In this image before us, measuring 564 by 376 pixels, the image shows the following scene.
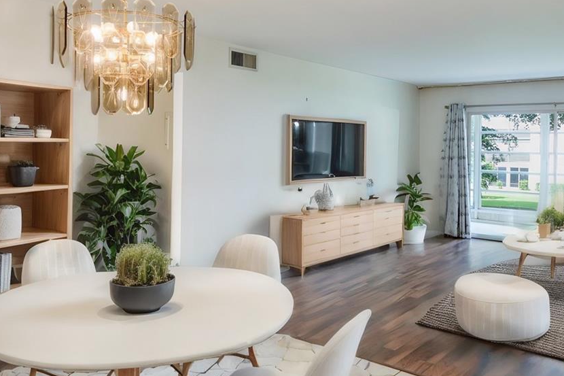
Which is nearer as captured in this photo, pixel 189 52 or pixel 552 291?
pixel 189 52

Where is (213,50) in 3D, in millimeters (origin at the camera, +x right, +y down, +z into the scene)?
(-648, -1283, 4824)

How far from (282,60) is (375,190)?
2.79 metres

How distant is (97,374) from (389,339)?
2.02 meters

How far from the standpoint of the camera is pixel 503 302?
3954 millimetres

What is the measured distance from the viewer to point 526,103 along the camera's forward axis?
7958mm

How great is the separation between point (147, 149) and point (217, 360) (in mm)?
1753

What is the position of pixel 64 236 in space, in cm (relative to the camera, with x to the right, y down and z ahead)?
(-146, 33, 347)

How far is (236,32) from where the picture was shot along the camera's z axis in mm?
4564

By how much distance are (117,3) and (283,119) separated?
12.6 ft

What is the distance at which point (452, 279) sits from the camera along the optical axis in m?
5.87

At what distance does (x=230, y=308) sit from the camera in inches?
86.3

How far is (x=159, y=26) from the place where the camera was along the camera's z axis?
4148 millimetres

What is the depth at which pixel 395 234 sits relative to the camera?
24.5ft

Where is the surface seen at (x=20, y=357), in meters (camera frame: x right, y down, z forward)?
(-0.81, 0.52, 1.61)

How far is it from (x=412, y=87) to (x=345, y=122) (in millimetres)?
2360

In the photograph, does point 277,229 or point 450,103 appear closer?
point 277,229

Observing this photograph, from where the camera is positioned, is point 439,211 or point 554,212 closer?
point 554,212

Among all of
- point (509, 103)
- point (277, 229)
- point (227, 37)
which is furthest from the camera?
point (509, 103)

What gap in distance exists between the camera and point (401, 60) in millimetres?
6164

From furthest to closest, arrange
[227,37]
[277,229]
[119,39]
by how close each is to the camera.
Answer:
1. [277,229]
2. [227,37]
3. [119,39]

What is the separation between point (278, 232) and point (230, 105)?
1.54 metres

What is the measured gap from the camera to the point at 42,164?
11.8 feet
